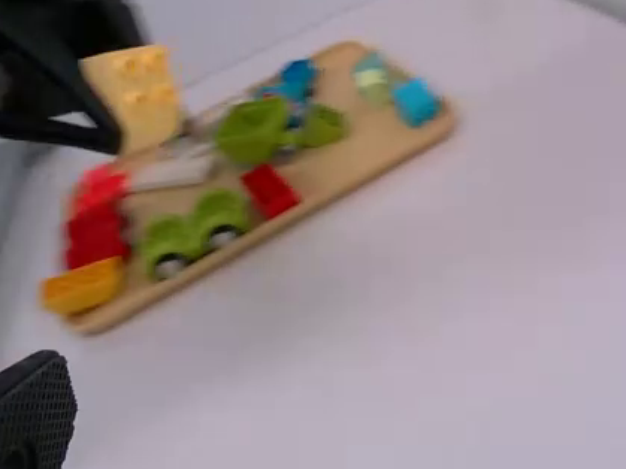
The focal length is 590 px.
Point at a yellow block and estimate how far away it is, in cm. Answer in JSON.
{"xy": [82, 289], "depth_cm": 46.4}
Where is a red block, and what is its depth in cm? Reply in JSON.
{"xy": [272, 194], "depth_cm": 48.9}
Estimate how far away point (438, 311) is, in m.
0.371
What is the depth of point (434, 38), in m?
0.673
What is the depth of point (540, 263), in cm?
37.4
